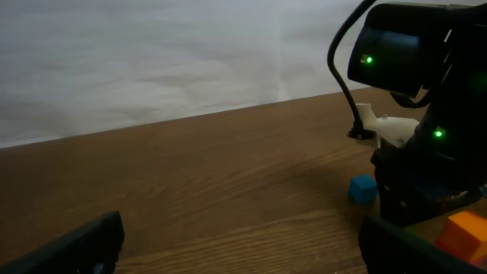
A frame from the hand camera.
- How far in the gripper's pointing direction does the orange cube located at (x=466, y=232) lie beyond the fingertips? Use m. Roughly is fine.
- 0.10 meters
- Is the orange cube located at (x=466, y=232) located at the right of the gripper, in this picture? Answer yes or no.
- Yes
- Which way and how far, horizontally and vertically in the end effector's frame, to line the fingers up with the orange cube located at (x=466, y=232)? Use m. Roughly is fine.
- 0.20 meters to the right; 0.10 meters down
